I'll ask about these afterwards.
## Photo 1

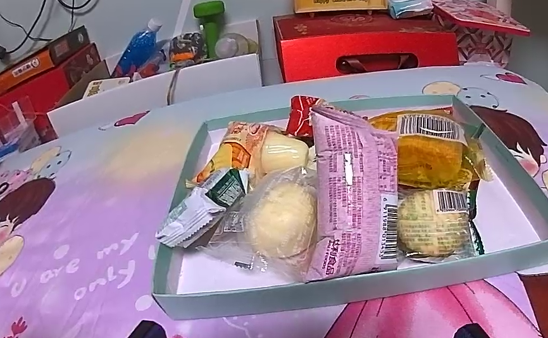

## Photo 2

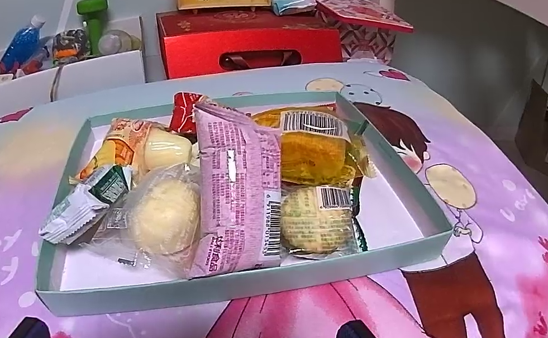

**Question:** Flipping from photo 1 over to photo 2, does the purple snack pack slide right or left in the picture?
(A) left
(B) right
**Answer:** A

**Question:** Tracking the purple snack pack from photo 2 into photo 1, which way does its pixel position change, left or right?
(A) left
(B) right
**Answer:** B

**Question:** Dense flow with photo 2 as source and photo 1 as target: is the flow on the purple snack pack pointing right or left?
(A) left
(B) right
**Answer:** B

